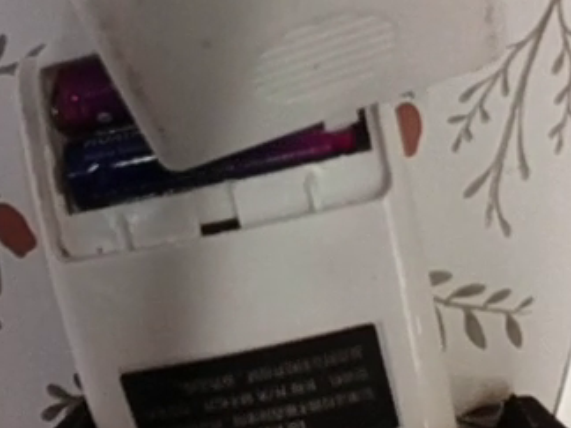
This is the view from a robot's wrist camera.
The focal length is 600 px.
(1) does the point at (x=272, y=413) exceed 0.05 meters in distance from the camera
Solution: Yep
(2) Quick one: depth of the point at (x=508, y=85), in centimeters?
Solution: About 9.2 centimeters
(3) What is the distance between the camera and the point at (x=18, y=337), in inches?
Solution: About 4.0 inches
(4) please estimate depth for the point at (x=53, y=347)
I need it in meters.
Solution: About 0.102 meters
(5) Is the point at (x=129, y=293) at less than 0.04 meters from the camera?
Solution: Nope
